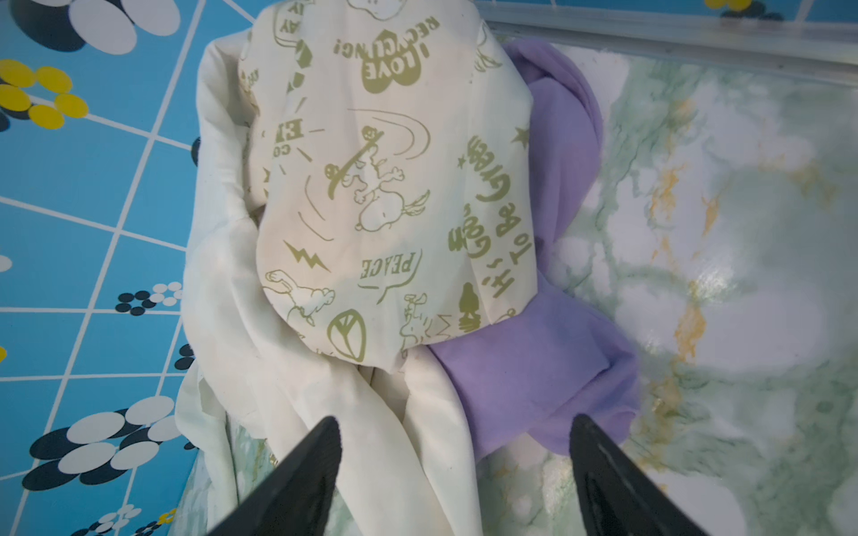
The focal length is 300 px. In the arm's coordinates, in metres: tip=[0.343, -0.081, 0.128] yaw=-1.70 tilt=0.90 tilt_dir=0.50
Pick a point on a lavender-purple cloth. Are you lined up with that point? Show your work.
Lavender-purple cloth: pixel (534, 371)
Where the gripper would land if lowered straight down: (534, 391)
Error right in the image ~ 0.002 m
Error up in the image ~ 0.009 m
Image right, in the arm's axes = (cos(yaw), sin(yaw)) = (cos(-1.70), sin(-1.70)) = (-0.129, -0.992)
Image up, in the arm's axes = (-sin(yaw), cos(yaw)) = (0.992, -0.129)
Move = error right * image right + error up * image up = 0.002 * (-0.129, -0.992) + 0.009 * (0.992, -0.129) = (0.009, -0.003) m
Target = tip + move = (0.343, -0.081) + (0.009, -0.003) = (0.352, -0.084) m
Length of the move = sqrt(0.009**2 + (-0.003)**2) = 0.009 m
Lined up (within 0.02 m)? 0.009 < 0.02, so yes
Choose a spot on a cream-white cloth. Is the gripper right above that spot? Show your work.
Cream-white cloth: pixel (325, 394)
Where the gripper would land if lowered straight down: (534, 391)
Error right in the image ~ -0.128 m
Error up in the image ~ -0.010 m
Image right, in the arm's axes = (cos(yaw), sin(yaw)) = (cos(-1.70), sin(-1.70)) = (-0.129, -0.992)
Image up, in the arm's axes = (-sin(yaw), cos(yaw)) = (0.992, -0.129)
Move = error right * image right + error up * image up = -0.128 * (-0.129, -0.992) + (-0.010) * (0.992, -0.129) = (0.007, 0.128) m
Target = tip + move = (0.343, -0.081) + (0.007, 0.128) = (0.350, 0.047) m
Length of the move = sqrt(0.007**2 + 0.128**2) = 0.128 m
Lined up (within 0.02 m)? 0.128 >= 0.02, so no
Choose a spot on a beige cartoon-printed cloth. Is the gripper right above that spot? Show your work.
Beige cartoon-printed cloth: pixel (385, 186)
Where the gripper would land if lowered straight down: (534, 391)
Error right in the image ~ -0.067 m
Error up in the image ~ 0.108 m
Image right, in the arm's axes = (cos(yaw), sin(yaw)) = (cos(-1.70), sin(-1.70)) = (-0.129, -0.992)
Image up, in the arm's axes = (-sin(yaw), cos(yaw)) = (0.992, -0.129)
Move = error right * image right + error up * image up = -0.067 * (-0.129, -0.992) + 0.108 * (0.992, -0.129) = (0.116, 0.053) m
Target = tip + move = (0.343, -0.081) + (0.116, 0.053) = (0.459, -0.028) m
Length of the move = sqrt(0.116**2 + 0.053**2) = 0.128 m
Lined up (within 0.02 m)? 0.128 >= 0.02, so no
